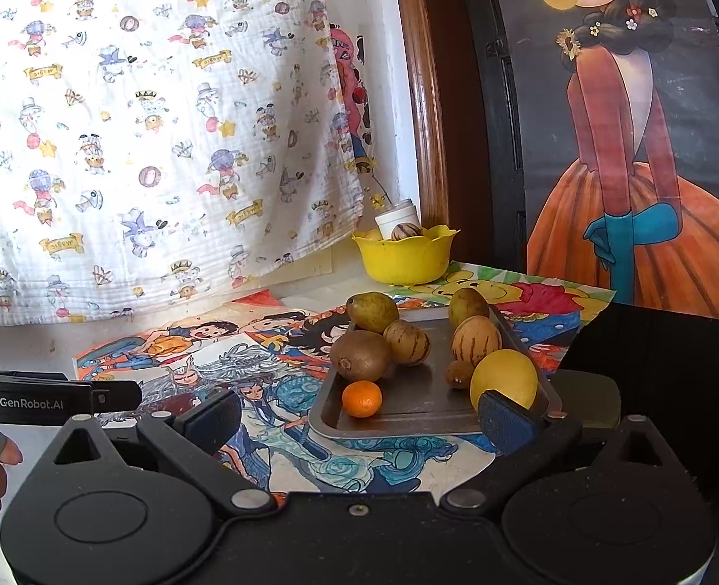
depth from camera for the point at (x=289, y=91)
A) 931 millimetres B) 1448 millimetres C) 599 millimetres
C
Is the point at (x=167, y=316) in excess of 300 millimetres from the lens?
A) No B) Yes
B
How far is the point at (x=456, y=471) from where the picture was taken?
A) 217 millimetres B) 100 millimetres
A
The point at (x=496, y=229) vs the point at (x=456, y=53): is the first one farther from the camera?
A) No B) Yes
B
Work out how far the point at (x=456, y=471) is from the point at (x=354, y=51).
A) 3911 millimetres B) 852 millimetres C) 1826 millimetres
B
